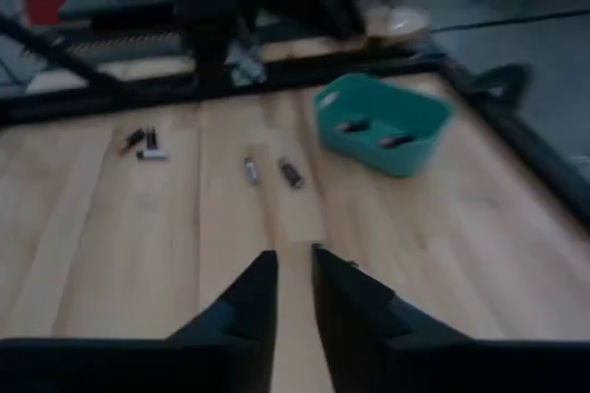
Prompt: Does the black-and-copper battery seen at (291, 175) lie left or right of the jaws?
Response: Right

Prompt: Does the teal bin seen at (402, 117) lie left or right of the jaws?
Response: Right

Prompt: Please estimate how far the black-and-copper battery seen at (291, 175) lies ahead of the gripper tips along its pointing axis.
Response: 32.4 centimetres

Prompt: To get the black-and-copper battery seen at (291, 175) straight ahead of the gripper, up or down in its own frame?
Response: Down

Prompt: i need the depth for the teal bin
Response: 47.4 centimetres

